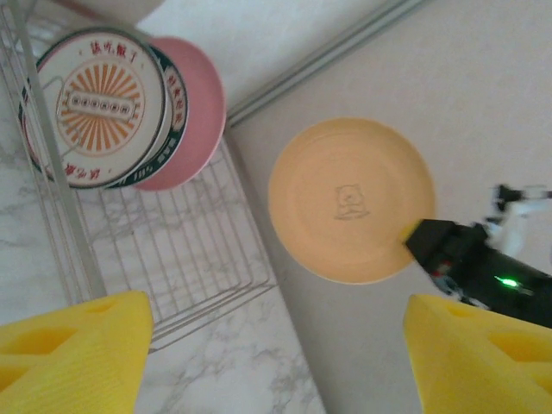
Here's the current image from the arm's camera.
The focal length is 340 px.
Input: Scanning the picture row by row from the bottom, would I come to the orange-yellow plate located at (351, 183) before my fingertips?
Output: no
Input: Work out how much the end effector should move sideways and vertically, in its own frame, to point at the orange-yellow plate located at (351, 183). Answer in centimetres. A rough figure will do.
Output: right by 9; down by 11
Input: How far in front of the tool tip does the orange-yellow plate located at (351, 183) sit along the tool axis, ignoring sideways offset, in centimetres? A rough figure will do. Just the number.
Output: 31
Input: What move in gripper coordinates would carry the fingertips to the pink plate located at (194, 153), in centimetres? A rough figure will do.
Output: left by 10; down by 7; forward by 31
